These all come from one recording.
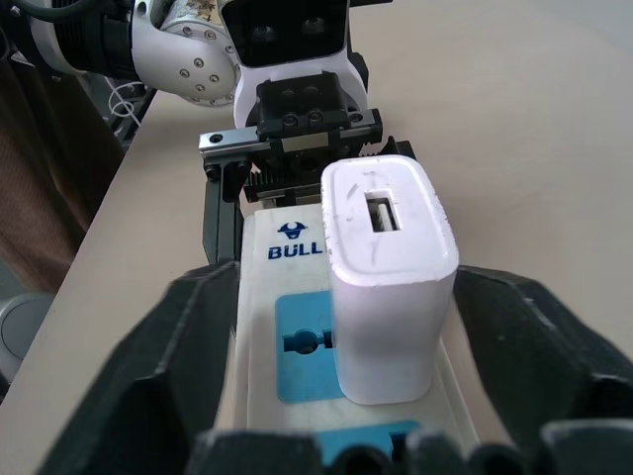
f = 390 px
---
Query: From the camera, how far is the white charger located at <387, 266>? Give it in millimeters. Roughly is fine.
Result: 76
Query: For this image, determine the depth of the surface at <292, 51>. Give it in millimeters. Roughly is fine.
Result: 151
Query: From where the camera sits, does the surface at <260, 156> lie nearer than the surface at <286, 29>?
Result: no
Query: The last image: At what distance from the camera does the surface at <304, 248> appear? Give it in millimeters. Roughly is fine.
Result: 129
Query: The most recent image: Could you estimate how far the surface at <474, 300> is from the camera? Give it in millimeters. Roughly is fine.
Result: 93
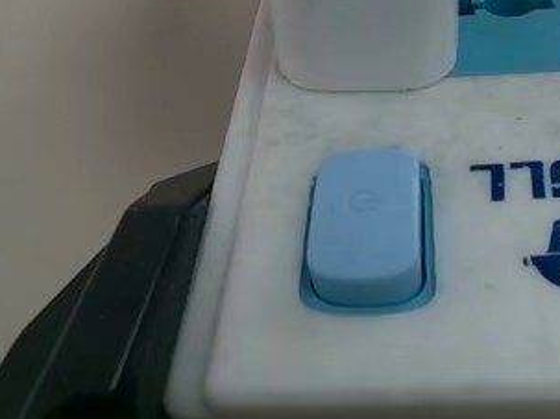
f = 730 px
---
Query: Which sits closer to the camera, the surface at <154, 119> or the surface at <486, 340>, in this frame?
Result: surface at <486, 340>
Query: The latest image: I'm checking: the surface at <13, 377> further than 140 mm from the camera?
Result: no
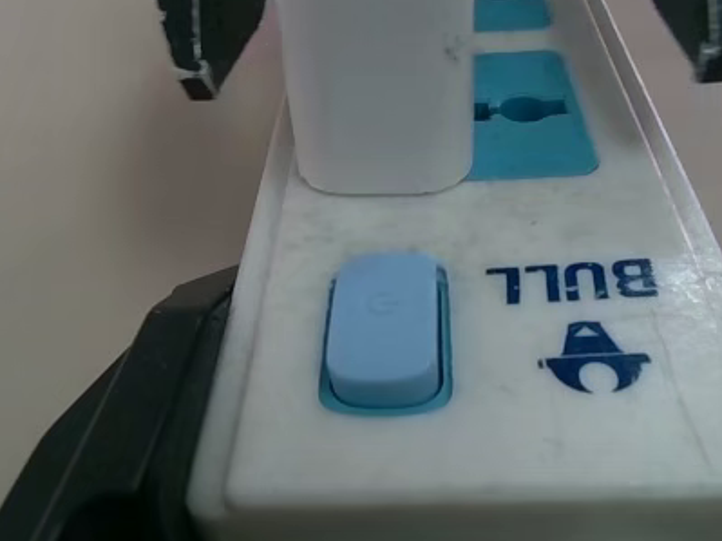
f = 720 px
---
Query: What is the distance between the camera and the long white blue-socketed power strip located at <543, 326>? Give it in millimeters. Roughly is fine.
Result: 72
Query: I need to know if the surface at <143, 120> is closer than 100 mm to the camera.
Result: no
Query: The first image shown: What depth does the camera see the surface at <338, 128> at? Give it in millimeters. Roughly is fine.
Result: 155
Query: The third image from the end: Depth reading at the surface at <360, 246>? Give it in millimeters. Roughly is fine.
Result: 80
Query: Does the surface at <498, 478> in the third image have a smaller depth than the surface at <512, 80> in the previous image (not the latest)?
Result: yes
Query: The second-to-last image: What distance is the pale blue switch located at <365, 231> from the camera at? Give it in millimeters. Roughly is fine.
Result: 70
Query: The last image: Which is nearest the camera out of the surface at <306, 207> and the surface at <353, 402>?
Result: surface at <353, 402>
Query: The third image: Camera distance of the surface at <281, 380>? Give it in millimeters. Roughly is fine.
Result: 70
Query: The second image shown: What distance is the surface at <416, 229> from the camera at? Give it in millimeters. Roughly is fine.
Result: 69
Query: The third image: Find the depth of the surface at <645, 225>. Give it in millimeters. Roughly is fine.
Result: 81
